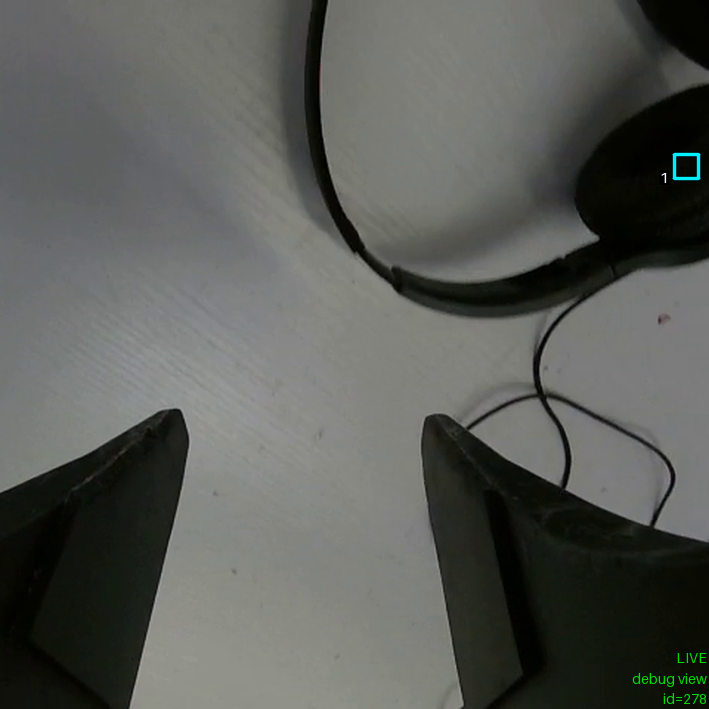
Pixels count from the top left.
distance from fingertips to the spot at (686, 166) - 6.1 inches
